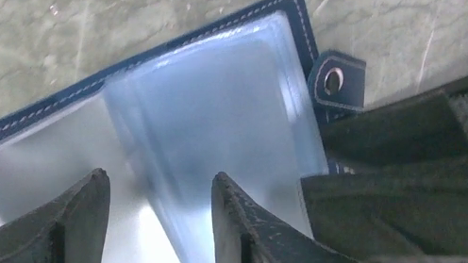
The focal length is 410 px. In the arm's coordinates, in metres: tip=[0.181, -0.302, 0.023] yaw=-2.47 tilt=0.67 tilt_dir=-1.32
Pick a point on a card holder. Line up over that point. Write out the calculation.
Card holder: at (201, 108)
Going straight down, the gripper lands at: (150, 164)
Offset right in the picture ≈ 0.019 m
Offset up in the picture ≈ 0.022 m
Picture right, in the arm's axes = (cos(yaw), sin(yaw)) = (cos(-2.47), sin(-2.47)) = (-0.783, -0.622)
Picture up, in the arm's axes = (-sin(yaw), cos(yaw)) = (0.622, -0.783)
Move = offset right × picture right + offset up × picture up = 0.019 × (-0.783, -0.622) + 0.022 × (0.622, -0.783) = (-0.001, -0.029) m
New position = tip + move = (0.181, -0.302) + (-0.001, -0.029) = (0.180, -0.331) m
Distance to move = √((-0.001)² + (-0.029)²) = 0.029 m
Lined up already (within 0.02 m)? 0.029 ≥ 0.02, so no
